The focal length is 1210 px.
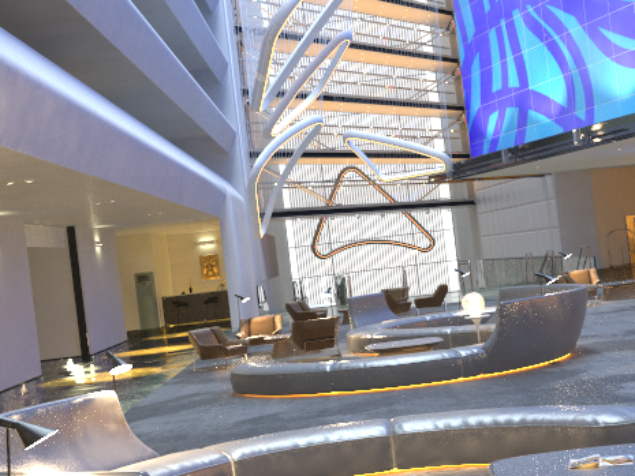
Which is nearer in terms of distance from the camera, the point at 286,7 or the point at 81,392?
the point at 81,392

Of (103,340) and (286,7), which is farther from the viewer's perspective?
(103,340)

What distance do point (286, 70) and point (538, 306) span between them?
62.2 feet

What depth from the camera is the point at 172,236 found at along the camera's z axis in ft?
160

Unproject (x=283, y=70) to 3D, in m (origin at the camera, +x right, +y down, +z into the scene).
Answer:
(-0.95, -4.70, 34.04)

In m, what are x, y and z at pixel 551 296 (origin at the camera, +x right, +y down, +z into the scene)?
(3.20, 0.80, 16.50)

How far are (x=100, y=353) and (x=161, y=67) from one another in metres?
9.09

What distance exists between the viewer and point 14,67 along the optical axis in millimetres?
12786

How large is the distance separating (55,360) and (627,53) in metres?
18.5

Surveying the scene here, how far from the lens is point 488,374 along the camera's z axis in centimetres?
1611

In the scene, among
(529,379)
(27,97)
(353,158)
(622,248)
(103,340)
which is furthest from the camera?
(353,158)

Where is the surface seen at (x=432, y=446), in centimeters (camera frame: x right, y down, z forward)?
(94, 171, 985)

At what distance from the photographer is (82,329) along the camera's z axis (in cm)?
3182

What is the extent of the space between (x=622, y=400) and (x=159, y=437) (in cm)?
525

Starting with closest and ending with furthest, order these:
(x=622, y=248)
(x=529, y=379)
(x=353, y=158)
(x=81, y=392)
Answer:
(x=529, y=379) → (x=81, y=392) → (x=622, y=248) → (x=353, y=158)

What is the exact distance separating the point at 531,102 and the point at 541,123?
3.07ft

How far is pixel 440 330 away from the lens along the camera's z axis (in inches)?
802

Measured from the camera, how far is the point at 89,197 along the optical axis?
73.3 feet

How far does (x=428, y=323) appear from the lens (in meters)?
24.5

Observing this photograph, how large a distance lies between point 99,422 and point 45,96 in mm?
5785

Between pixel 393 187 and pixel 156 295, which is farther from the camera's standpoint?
pixel 393 187

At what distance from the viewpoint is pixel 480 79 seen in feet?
149

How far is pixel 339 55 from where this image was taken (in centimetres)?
3584
